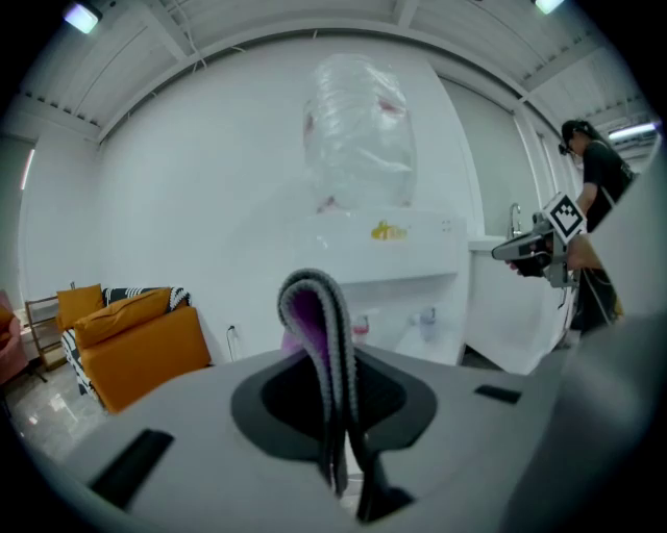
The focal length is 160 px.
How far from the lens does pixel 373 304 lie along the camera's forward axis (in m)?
0.265

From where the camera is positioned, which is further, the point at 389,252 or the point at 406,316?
the point at 406,316

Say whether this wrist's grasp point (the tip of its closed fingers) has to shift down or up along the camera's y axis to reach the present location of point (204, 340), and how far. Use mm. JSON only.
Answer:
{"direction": "down", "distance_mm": 418}

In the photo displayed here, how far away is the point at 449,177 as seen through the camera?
2.328 feet

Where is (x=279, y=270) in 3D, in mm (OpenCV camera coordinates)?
(-260, 13, 748)

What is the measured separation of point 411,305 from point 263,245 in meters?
0.700

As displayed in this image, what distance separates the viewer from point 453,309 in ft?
0.802

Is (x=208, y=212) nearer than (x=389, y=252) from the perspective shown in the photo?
No

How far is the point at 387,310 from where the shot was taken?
0.268 meters

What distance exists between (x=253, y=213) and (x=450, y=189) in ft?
3.543

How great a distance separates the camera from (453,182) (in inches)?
28.06

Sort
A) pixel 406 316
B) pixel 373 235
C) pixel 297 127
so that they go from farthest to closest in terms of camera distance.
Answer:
pixel 297 127 > pixel 406 316 > pixel 373 235

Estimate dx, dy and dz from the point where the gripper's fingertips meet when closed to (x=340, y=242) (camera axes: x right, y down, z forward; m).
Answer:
(0.003, -0.090, 0.113)

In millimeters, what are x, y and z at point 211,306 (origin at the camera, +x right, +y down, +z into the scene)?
(-705, 228, 765)

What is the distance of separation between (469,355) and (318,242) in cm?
130.5

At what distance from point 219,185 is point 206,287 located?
1.897 feet

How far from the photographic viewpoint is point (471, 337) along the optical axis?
2.246 feet

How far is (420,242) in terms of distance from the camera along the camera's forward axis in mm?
221

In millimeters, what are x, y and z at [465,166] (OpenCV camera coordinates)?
(825, -633, 703)

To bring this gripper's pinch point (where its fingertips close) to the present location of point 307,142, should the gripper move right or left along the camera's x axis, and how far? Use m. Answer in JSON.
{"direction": "left", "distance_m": 0.064}

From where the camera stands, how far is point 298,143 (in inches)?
26.98

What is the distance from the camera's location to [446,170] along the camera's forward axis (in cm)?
70.5

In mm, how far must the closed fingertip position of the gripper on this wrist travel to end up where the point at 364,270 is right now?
131

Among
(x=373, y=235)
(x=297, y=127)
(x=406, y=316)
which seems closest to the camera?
(x=373, y=235)

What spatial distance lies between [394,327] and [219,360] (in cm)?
112.2

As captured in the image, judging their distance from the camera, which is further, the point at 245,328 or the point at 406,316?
the point at 245,328

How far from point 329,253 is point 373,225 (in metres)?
0.075
